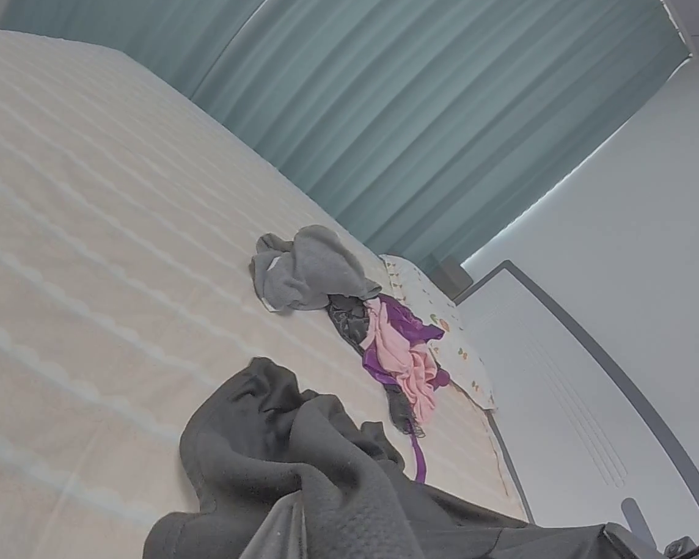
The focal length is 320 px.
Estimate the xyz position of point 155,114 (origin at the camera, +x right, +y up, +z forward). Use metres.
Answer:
(-0.516, 0.479, 0.749)

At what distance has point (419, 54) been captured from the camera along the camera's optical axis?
1396 mm

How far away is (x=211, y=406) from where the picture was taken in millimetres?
256

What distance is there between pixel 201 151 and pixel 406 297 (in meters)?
0.793

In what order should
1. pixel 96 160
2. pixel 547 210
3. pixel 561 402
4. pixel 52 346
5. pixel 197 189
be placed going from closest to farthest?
pixel 52 346
pixel 96 160
pixel 197 189
pixel 561 402
pixel 547 210

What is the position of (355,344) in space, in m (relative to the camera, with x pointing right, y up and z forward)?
(0.012, -0.129, 0.623)

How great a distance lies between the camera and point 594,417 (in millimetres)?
717

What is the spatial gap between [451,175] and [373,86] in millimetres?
597

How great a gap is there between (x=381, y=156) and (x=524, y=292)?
944 mm

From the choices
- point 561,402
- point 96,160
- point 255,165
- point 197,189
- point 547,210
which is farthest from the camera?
point 547,210

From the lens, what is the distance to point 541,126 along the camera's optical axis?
5.028 ft

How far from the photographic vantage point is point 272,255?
547 mm

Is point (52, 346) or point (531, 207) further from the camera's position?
point (531, 207)

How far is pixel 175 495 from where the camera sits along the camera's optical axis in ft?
0.608

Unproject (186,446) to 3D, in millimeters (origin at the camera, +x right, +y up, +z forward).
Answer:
(-134, -134, 213)

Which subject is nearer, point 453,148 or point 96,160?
point 96,160

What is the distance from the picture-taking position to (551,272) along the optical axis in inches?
49.72

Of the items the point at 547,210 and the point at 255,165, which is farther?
the point at 547,210

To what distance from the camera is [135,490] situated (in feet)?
0.541

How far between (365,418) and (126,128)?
0.747 meters

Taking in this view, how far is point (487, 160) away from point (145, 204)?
166.8 cm

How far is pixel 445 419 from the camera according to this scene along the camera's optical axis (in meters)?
0.708

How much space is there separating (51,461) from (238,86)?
1721 mm
